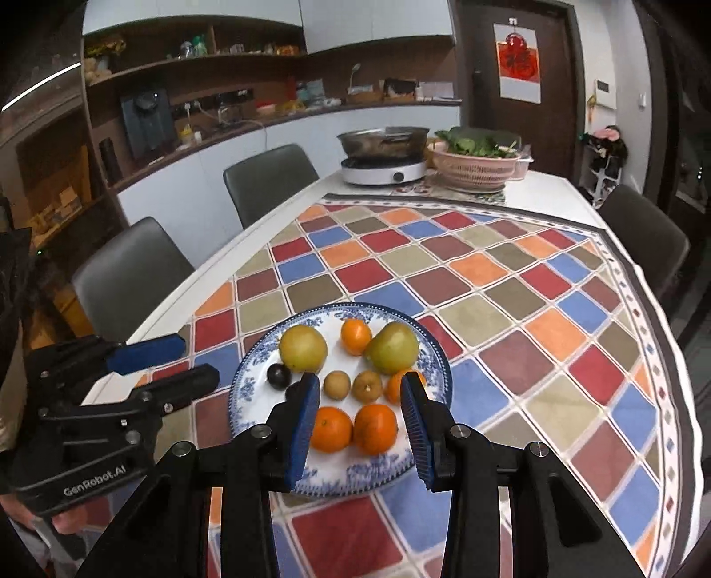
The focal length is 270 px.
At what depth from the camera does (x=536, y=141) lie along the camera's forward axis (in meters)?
1.516

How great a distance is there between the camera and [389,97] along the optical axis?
147.1 centimetres

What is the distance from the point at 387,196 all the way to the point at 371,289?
1.210 feet

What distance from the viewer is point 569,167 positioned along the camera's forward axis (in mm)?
1486

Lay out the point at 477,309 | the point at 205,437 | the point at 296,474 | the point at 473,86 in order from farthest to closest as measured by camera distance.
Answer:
the point at 473,86, the point at 477,309, the point at 205,437, the point at 296,474

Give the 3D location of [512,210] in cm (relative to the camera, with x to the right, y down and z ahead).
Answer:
(34.2, -21.4, 51.9)

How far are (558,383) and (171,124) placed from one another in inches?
65.33

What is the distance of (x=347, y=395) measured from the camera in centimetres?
24.8

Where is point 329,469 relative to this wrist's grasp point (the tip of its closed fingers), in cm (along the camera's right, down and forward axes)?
(-2.5, 9.3, 6.1)

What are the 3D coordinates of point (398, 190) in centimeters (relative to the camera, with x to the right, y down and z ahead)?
(10.1, -29.9, 66.0)

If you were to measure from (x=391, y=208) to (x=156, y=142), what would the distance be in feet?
4.052

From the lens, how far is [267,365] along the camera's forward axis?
280 mm

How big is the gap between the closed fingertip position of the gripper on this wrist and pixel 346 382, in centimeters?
11.7

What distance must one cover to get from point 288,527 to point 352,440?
9.6 cm

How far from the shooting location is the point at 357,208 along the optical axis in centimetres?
59.1

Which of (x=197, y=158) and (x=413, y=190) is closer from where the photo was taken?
(x=413, y=190)

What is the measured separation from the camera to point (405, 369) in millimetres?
238

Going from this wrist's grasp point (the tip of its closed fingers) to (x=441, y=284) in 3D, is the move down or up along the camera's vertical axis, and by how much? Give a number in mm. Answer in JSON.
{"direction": "up", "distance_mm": 66}

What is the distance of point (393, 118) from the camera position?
59.22 inches

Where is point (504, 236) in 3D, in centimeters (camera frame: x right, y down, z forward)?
(26.2, -12.7, 43.6)

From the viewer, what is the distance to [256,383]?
26.3 cm

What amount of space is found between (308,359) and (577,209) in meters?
0.751

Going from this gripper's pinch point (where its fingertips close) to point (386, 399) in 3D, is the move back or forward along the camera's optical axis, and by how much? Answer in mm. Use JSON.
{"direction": "forward", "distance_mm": 111}

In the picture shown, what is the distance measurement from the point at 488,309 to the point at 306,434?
28.6 centimetres

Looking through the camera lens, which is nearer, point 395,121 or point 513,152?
point 513,152

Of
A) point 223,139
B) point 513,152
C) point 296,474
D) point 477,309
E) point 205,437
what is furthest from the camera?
point 223,139

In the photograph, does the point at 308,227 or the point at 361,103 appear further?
the point at 361,103
